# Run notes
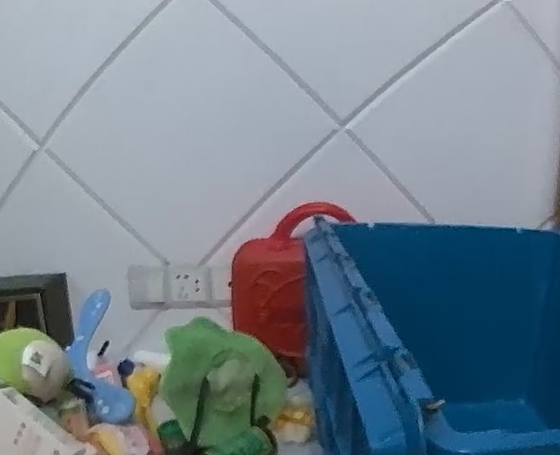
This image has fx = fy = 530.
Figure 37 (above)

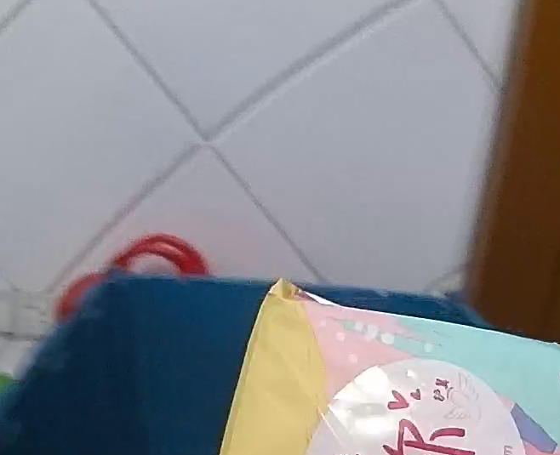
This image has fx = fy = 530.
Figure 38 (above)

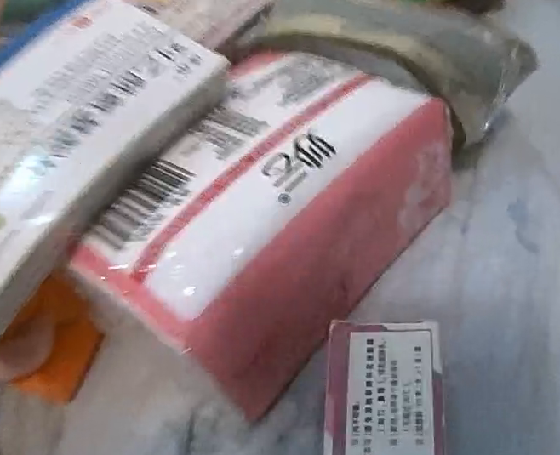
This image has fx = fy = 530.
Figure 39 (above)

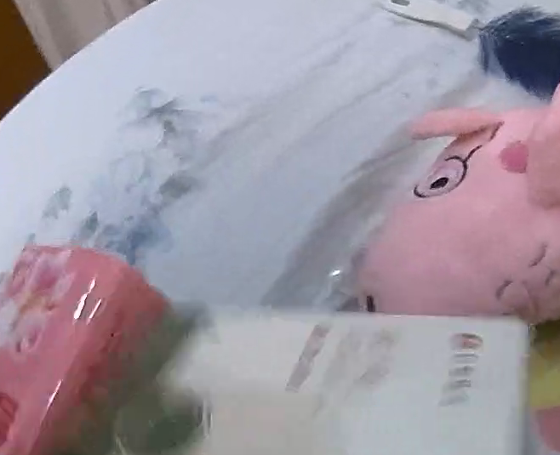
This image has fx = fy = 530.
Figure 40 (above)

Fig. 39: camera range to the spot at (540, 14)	208mm
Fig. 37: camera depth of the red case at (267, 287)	842mm
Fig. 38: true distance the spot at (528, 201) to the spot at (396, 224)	212mm
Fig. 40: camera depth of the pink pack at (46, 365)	168mm
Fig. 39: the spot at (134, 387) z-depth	123mm
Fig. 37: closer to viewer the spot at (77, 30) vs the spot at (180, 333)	the spot at (180, 333)
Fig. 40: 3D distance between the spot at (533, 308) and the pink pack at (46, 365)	163mm
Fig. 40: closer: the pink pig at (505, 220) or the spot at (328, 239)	the pink pig at (505, 220)
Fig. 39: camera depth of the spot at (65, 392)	126mm
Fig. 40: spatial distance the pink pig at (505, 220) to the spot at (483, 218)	7mm
